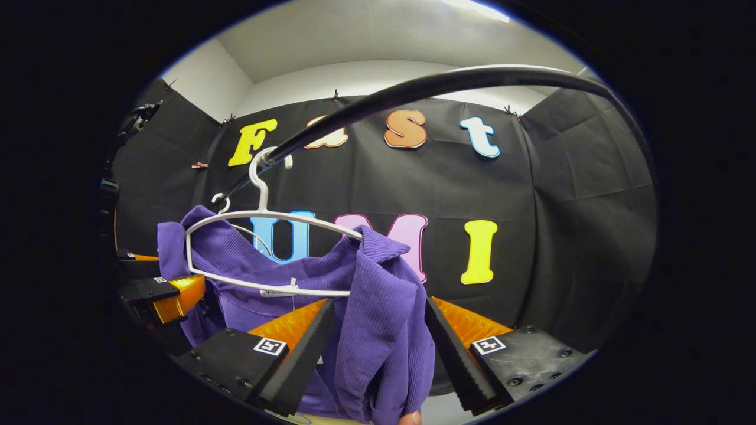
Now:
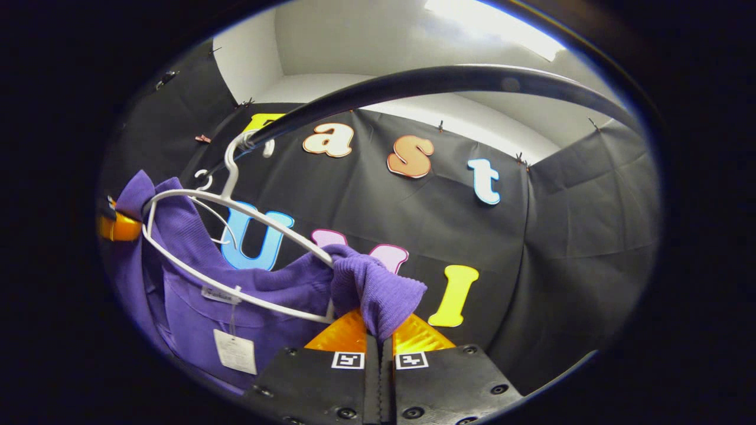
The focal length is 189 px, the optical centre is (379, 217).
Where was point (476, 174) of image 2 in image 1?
[471, 132]
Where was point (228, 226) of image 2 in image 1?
[257, 236]
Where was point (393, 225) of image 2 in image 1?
[406, 196]
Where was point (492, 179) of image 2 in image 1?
[488, 134]
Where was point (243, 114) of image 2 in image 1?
[230, 131]
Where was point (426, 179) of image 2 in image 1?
[426, 146]
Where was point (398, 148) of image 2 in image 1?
[391, 124]
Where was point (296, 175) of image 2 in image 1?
[304, 171]
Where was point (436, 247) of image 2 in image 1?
[451, 207]
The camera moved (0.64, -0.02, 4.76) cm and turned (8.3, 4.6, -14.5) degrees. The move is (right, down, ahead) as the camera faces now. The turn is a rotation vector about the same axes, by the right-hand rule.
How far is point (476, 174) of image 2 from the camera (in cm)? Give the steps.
In image 1: (471, 132)
Lens distortion: too large to triangulate
Depth by eye ~ 79.6 cm
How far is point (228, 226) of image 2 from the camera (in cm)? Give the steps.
In image 1: (257, 236)
Lens distortion: too large to triangulate
Depth by eye ~ 57.5 cm
